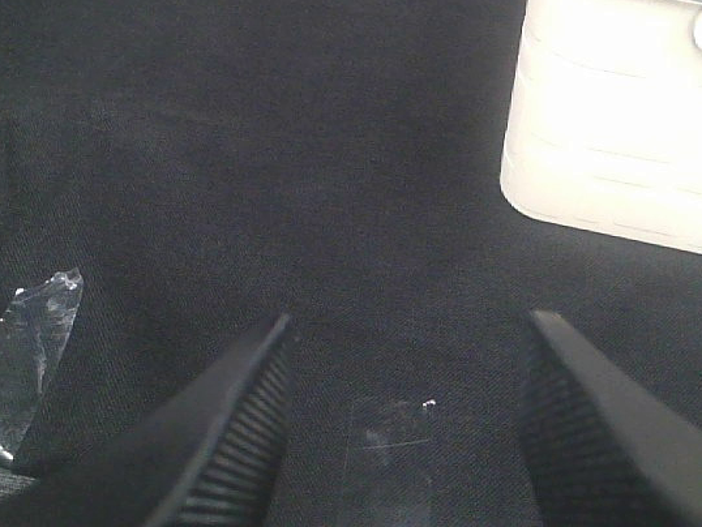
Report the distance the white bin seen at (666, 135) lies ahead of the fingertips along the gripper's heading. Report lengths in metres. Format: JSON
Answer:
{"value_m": 0.229}
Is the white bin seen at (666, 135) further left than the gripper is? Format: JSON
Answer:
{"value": false}
